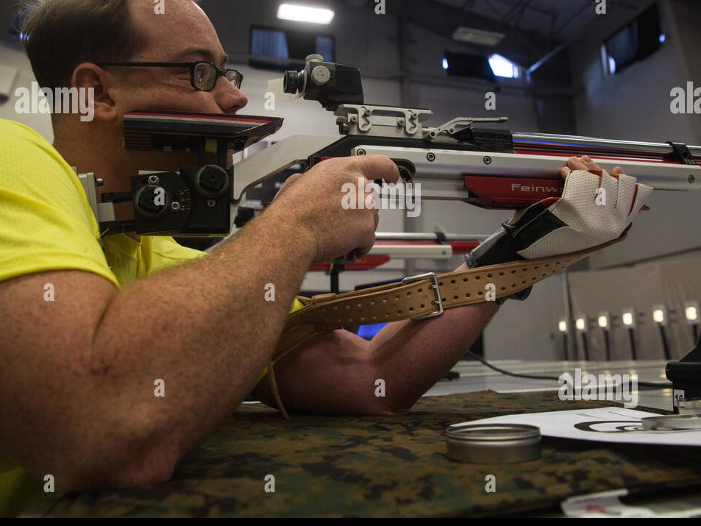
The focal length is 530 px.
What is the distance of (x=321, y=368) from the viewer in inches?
40.3

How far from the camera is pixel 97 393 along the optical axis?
18.3 inches

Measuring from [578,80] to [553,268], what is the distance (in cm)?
806

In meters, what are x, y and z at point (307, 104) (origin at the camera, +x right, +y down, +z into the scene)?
(-0.53, -2.01, 6.67)

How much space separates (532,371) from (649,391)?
3.64 feet

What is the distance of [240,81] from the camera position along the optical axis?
3.94 feet

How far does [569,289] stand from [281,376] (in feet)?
21.6

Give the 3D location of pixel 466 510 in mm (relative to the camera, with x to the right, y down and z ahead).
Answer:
(84, 177, 390)

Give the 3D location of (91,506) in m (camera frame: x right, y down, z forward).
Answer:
(-0.20, 0.19, 0.44)

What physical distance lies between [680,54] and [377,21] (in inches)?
158

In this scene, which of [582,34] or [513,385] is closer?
[513,385]

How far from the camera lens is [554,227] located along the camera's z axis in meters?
1.01

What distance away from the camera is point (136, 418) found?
0.47m

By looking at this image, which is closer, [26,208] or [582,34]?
[26,208]

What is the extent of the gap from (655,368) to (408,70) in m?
6.41

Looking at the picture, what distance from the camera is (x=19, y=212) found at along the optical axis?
0.53 metres

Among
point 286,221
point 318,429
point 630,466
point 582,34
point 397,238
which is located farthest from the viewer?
point 582,34

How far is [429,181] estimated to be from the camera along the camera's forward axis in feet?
3.79

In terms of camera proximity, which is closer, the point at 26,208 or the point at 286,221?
the point at 26,208

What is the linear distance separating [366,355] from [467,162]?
0.46 m

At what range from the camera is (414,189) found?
3.71 feet

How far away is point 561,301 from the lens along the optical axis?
23.8 ft

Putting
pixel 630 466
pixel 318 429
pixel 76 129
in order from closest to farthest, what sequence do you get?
pixel 630 466 → pixel 318 429 → pixel 76 129
